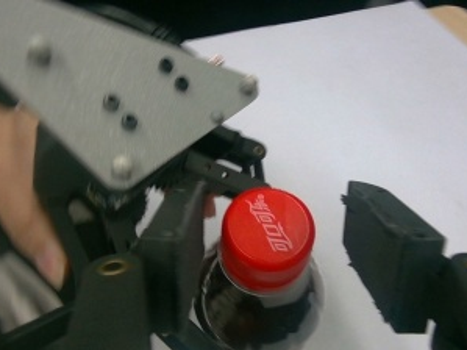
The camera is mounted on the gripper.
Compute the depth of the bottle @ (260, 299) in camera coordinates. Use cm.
12.6 centimeters

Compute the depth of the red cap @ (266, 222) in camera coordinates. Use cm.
11.1 centimeters

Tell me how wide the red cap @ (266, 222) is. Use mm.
29 millimeters

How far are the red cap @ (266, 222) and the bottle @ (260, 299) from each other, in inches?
1.3 inches

